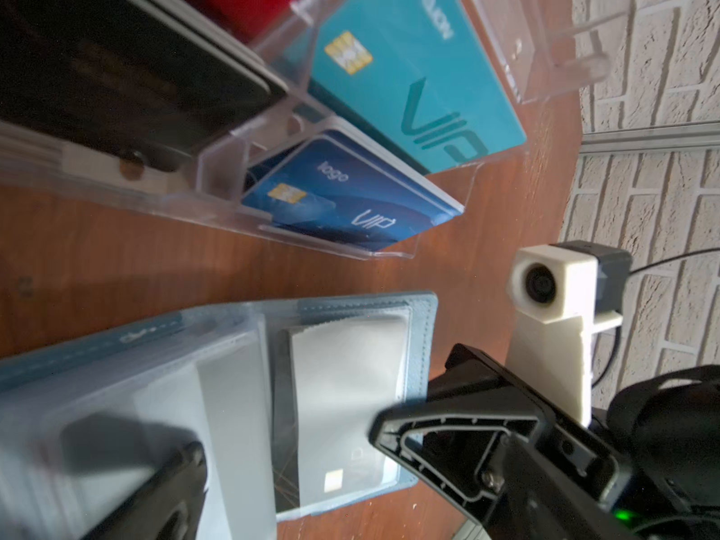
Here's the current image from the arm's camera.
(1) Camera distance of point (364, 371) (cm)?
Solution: 12.8 centimetres
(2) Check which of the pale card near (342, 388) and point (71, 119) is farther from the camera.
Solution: The pale card near (342, 388)
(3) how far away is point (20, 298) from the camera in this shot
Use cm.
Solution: 7.7 centimetres
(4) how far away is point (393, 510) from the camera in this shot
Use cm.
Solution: 26.3 centimetres
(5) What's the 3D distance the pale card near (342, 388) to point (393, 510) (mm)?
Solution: 210 millimetres
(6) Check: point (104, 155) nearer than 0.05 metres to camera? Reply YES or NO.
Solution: NO
